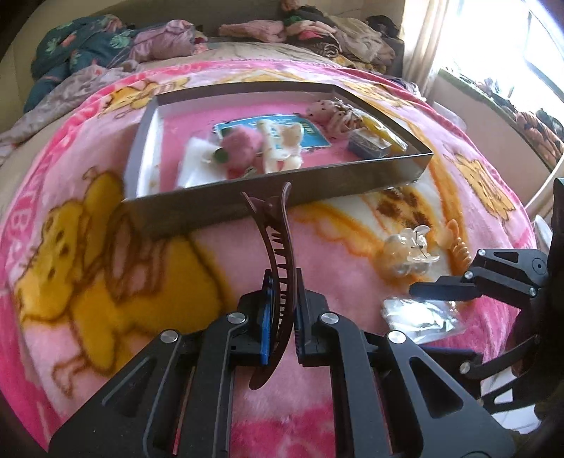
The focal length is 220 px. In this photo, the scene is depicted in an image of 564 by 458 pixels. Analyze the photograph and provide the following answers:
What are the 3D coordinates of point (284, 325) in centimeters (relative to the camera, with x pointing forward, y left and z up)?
(8.8, -0.1, -4.4)

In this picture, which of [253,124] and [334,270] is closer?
[334,270]

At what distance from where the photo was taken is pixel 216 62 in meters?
0.513

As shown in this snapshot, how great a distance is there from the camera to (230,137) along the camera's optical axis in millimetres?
166

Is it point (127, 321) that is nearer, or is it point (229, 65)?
point (127, 321)

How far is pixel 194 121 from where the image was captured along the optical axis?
9.71 inches

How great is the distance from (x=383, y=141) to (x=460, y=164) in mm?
253

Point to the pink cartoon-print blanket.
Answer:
[88, 246]

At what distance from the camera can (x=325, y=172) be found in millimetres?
149

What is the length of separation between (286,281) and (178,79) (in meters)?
0.537

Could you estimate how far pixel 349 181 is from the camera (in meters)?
0.172

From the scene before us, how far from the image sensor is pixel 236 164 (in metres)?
0.168

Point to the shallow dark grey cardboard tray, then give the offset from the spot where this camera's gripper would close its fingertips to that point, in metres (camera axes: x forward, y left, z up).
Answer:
[317,186], offset (0.030, -0.027, 0.064)

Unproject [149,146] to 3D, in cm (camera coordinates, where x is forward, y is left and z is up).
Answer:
(18.5, 13.7, 8.1)

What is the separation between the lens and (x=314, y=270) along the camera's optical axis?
141 mm

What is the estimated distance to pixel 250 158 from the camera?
0.169m

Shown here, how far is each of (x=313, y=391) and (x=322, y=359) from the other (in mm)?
57

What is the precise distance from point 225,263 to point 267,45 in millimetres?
1458

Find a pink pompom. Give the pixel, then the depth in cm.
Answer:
(239,144), 16.6 cm

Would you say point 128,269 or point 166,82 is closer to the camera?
point 128,269

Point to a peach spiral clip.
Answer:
[458, 242]
